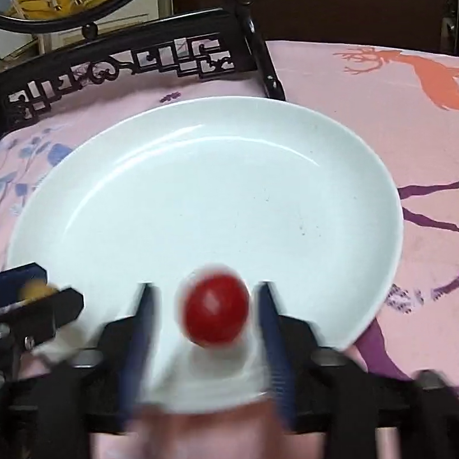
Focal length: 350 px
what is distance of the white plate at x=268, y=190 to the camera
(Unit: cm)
24.5
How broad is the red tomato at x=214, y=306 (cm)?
2.3
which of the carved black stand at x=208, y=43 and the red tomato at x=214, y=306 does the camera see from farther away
carved black stand
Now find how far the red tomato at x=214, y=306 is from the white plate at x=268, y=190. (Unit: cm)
14.6
